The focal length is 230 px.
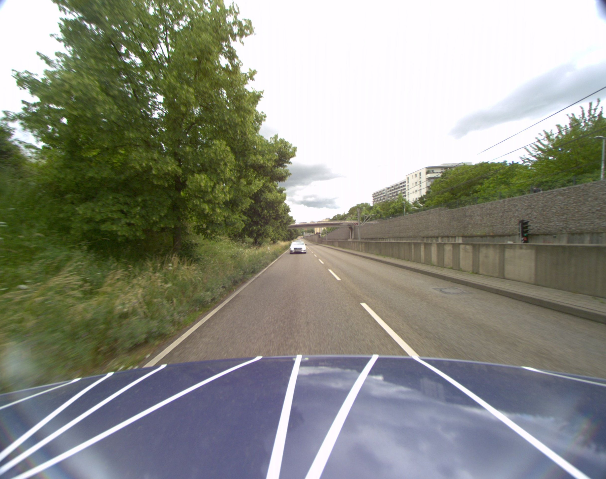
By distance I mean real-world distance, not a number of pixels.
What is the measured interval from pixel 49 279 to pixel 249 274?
21.4ft

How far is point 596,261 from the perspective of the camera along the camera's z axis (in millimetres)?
4470

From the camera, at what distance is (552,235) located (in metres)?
13.9

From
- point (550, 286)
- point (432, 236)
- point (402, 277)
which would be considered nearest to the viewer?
point (550, 286)

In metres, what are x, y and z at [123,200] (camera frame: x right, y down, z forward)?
(-5.24, -1.13, 6.51)

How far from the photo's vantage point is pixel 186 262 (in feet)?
26.1

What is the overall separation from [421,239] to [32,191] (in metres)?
31.1

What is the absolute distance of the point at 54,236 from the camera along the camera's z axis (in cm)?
651

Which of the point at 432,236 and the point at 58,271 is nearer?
the point at 58,271

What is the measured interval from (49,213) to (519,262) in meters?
13.6

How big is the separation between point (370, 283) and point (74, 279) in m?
8.19

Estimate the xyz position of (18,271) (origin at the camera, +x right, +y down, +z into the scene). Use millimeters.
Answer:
(-5602, 634, 4349)

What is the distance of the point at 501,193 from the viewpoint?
3108 centimetres

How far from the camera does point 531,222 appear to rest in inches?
583

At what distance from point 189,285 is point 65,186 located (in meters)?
5.43

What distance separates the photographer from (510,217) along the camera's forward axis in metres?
16.8

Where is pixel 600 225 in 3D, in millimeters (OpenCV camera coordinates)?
(15193, -715, 11775)

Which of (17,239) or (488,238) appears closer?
(17,239)

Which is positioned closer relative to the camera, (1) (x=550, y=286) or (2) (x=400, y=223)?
(1) (x=550, y=286)

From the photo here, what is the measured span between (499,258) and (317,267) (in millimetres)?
8491

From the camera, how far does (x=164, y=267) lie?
7682 millimetres

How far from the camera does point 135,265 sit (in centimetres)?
734

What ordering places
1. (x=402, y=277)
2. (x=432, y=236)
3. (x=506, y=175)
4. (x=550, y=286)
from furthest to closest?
(x=506, y=175) → (x=432, y=236) → (x=402, y=277) → (x=550, y=286)
